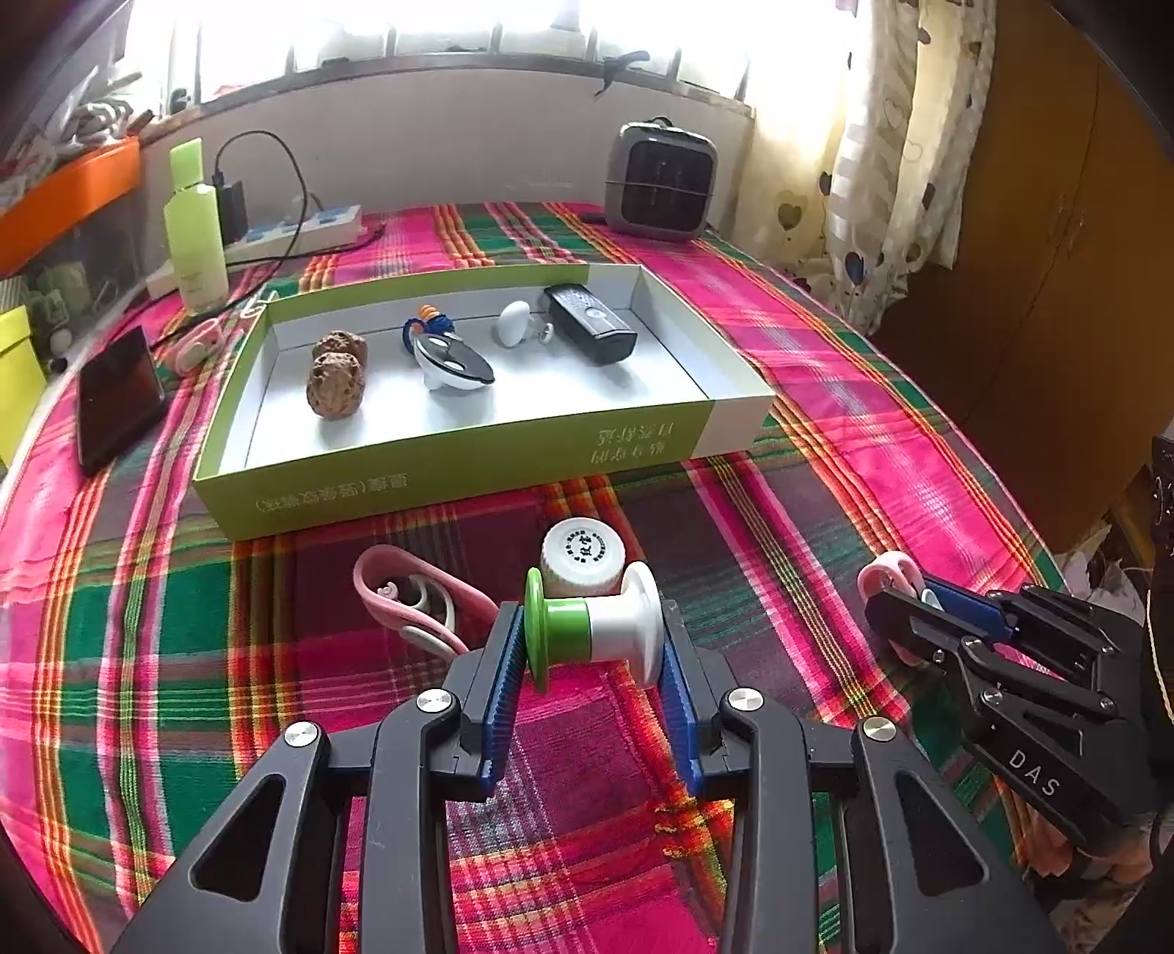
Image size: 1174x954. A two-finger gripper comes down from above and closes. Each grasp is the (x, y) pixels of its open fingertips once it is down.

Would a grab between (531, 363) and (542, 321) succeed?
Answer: No

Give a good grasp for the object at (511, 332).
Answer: [[485, 330], [543, 351]]

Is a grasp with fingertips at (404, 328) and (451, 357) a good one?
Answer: No

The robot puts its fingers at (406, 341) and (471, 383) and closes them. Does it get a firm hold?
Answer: No

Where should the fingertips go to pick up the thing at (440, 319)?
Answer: [[390, 382], [489, 347]]

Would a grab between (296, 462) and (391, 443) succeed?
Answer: No

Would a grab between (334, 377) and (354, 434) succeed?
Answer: No

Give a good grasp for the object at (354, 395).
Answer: [[291, 418], [387, 385]]

